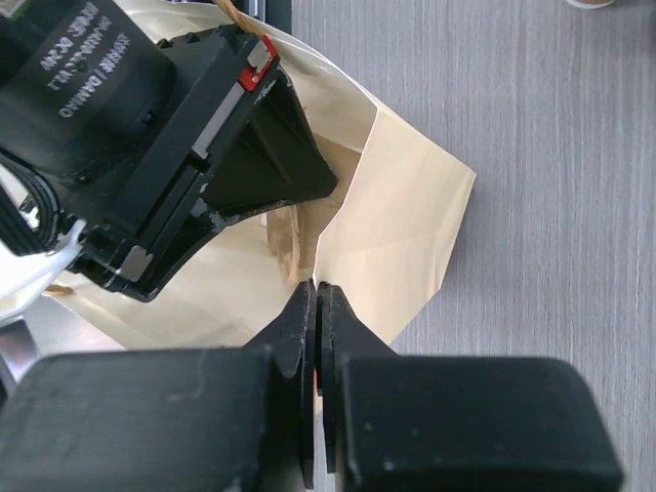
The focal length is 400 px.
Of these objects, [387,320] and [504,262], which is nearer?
[387,320]

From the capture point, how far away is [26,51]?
99 mm

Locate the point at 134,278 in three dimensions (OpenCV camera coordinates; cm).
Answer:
(-6.0, 1.0, 12.2)

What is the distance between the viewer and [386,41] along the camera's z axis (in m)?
0.404

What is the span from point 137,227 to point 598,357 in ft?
1.348

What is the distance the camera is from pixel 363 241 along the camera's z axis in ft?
0.539

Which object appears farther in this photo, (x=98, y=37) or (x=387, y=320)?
(x=387, y=320)

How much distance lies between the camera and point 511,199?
1.250 ft

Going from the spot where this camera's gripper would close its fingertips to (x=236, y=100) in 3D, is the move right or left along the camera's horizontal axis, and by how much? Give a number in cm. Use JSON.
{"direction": "left", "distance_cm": 2.9}

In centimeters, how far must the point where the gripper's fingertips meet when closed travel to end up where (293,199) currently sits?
6.5

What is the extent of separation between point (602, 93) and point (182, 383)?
1.437 feet

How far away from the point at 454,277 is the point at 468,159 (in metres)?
0.116

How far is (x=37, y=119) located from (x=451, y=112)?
360 millimetres

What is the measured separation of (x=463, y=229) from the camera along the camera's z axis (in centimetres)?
39.4

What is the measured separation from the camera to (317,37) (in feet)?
1.388

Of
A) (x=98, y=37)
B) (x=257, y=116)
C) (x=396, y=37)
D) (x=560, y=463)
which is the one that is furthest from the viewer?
(x=396, y=37)

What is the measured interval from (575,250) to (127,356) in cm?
41.5

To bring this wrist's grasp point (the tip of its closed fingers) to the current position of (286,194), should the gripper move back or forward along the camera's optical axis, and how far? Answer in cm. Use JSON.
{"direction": "forward", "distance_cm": 4.3}

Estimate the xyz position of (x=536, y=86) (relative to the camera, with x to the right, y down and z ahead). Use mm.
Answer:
(193, -148, 370)

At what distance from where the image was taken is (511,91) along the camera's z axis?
37.6 centimetres

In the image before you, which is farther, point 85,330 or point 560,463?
point 85,330

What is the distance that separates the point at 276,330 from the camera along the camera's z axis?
97 millimetres

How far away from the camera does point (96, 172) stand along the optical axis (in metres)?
0.122

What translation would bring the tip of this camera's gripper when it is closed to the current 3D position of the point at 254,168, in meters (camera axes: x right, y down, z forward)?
(-0.030, -0.051, 0.024)

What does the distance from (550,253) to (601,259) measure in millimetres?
42

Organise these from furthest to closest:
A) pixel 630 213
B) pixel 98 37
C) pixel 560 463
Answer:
pixel 630 213 > pixel 98 37 > pixel 560 463

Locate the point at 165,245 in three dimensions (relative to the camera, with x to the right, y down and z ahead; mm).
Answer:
(-54, 0, 132)
